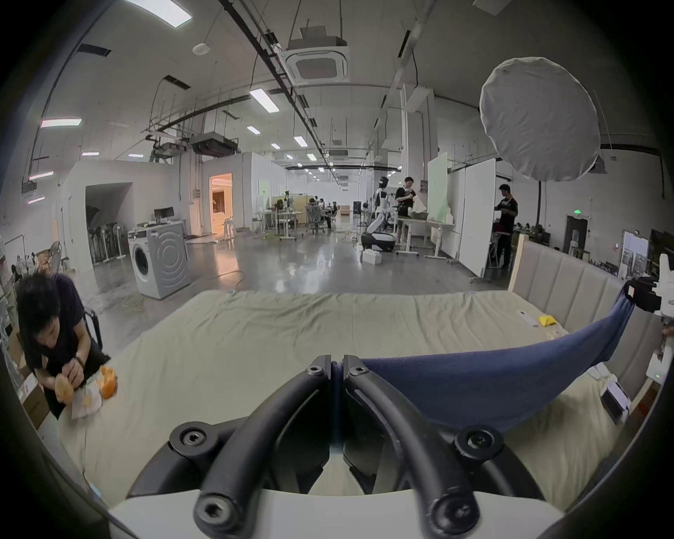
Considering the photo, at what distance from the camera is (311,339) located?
671 mm

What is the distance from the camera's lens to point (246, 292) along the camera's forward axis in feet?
3.375

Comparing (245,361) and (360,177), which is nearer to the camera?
(245,361)

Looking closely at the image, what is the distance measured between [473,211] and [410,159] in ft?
10.834

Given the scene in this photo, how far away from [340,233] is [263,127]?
5.092m

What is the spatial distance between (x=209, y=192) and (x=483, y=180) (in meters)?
7.993

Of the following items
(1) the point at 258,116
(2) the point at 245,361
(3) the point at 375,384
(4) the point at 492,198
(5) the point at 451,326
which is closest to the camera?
(3) the point at 375,384

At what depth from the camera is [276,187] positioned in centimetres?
714.3

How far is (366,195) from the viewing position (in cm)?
667.6

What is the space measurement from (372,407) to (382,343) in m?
0.636

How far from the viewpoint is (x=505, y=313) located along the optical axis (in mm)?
769

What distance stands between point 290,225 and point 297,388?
678.2 centimetres

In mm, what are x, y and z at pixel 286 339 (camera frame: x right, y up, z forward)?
(-178, -245, 670)

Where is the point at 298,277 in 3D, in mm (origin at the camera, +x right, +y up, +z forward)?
(-526, -101, 2711)

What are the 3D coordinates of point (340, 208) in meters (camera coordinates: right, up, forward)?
(0.125, 2.263, 7.058)

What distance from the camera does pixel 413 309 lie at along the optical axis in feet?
2.881

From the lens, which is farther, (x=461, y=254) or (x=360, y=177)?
(x=360, y=177)

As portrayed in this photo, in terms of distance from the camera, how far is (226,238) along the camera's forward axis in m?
5.519

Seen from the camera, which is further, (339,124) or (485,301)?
(339,124)

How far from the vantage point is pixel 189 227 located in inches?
224.35

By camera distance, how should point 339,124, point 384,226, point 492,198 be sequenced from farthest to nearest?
1. point 339,124
2. point 384,226
3. point 492,198

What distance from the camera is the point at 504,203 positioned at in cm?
302.5

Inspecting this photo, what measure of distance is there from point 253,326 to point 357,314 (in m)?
0.436
